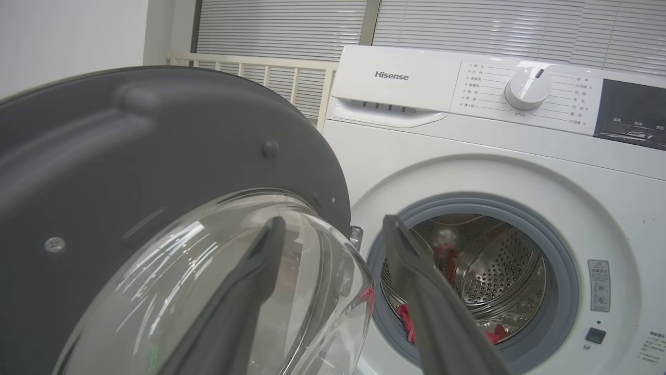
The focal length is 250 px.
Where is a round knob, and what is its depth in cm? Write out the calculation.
Position in the image: (530, 84)
Opposite edges: (514, 107), (542, 70)
Size in pixels = sqrt((542 - 514)**2 + (107 - 70)**2) = 46 px
Real size ~ 5.9 cm
Depth = focal length * real size / size in pixels = 250 * 5.9 / 46 = 32.1 cm
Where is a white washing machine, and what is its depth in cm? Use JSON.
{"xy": [502, 149], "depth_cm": 37.1}
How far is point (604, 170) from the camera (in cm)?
32.9
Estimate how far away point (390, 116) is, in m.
0.416
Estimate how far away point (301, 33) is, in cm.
150.1
